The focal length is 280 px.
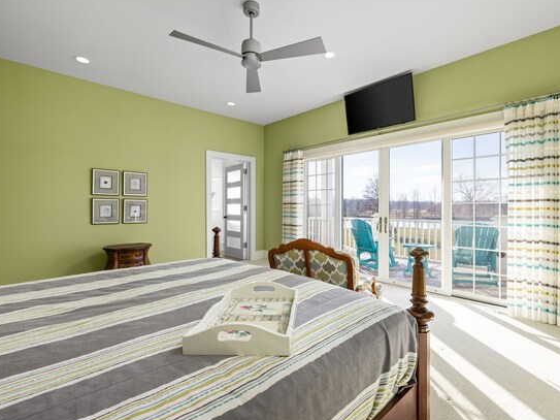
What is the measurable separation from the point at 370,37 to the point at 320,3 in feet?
2.34

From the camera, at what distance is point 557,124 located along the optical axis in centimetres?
249

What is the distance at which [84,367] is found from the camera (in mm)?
821

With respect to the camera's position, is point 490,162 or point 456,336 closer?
point 456,336

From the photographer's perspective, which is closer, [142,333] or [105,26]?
[142,333]

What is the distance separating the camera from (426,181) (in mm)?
3712

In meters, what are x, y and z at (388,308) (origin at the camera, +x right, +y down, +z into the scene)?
(0.51, 0.46, 1.28)

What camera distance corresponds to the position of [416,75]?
3.47 m

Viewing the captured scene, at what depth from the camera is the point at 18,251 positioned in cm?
331

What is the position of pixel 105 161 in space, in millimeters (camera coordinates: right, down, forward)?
(-2391, -672, 3903)

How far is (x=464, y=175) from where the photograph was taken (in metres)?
3.30

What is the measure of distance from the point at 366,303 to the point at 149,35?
10.2 ft

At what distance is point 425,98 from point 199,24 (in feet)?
8.95

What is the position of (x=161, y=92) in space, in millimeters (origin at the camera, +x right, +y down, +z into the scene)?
(-1721, -1720, 4087)

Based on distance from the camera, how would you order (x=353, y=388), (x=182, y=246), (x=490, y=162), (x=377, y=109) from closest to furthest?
1. (x=353, y=388)
2. (x=490, y=162)
3. (x=377, y=109)
4. (x=182, y=246)

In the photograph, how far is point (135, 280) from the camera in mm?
1789

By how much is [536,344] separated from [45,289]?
11.7 feet

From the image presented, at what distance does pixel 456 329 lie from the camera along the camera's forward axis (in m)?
2.55

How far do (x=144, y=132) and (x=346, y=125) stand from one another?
3.07 metres

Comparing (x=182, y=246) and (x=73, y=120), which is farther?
(x=182, y=246)

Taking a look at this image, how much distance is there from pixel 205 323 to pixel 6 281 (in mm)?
3624

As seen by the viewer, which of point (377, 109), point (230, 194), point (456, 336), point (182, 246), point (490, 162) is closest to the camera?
point (456, 336)

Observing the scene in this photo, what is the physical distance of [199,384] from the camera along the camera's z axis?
0.74 meters
